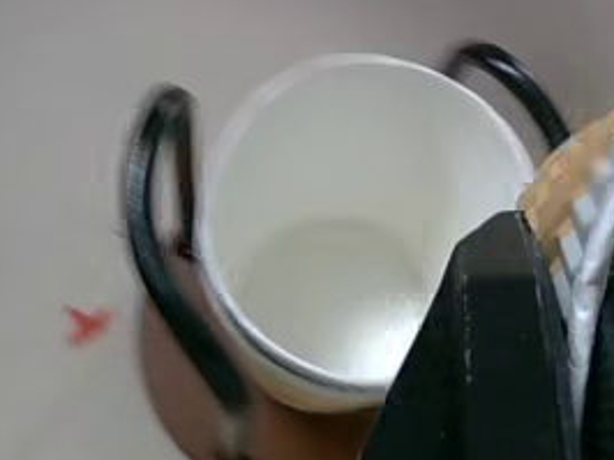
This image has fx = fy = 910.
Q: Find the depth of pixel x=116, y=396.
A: 28.4 cm.
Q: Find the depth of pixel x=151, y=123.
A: 19.5 cm.
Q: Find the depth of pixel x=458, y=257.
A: 7.6 cm.
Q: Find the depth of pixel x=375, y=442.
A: 6.7 cm.
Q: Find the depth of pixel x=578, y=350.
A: 6.9 cm.
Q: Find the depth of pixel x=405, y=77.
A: 22.6 cm.
